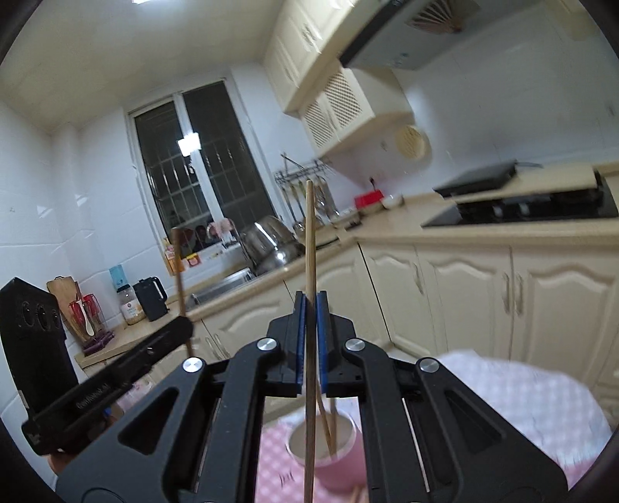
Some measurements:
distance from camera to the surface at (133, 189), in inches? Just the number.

50.1

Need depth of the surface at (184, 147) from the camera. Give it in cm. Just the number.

149.4

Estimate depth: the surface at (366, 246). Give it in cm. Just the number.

116.1

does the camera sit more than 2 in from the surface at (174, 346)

Yes.

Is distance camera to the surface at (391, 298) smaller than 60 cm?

No.

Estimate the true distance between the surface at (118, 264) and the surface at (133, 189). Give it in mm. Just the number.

517

